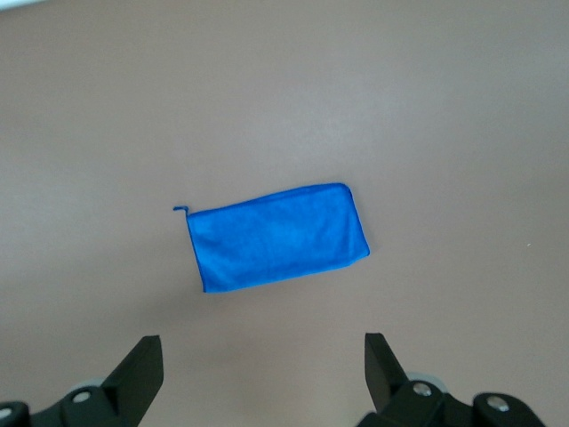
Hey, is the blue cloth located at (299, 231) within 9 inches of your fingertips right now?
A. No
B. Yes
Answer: A. No
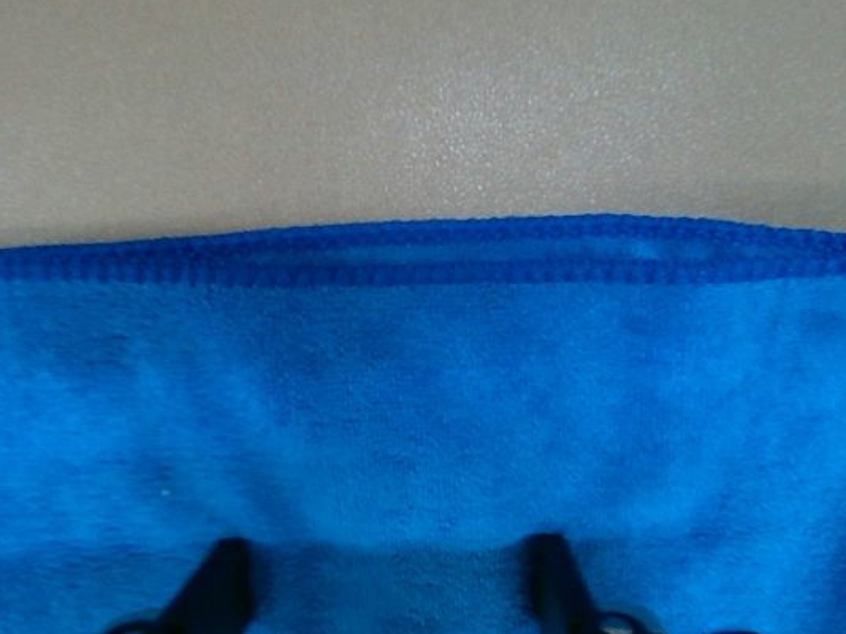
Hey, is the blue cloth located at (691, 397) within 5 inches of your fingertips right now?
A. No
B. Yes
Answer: B. Yes
